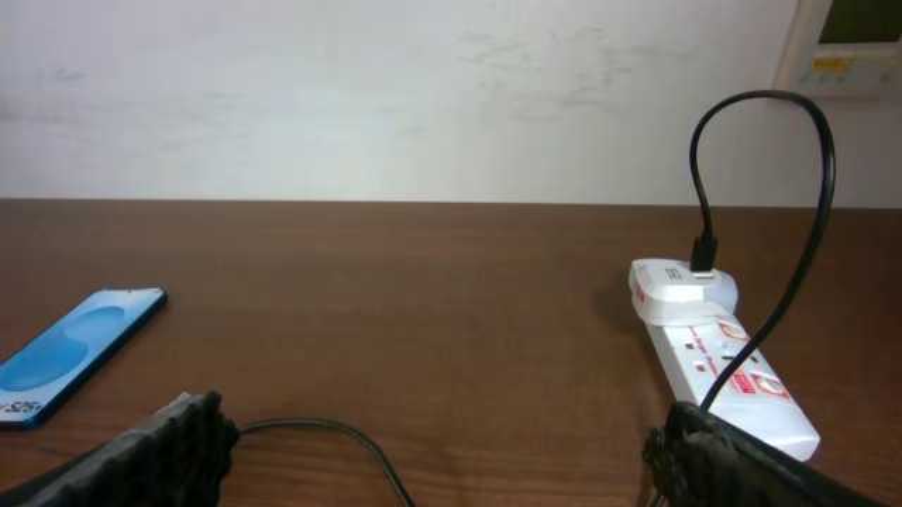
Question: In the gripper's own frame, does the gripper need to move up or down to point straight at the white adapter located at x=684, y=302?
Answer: down

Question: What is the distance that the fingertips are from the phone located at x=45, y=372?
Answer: 39.7 centimetres

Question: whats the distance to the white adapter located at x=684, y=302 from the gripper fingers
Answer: 29.9 centimetres

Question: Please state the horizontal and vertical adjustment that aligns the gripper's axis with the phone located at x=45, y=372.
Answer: 30.6 centimetres left, 15.5 centimetres down

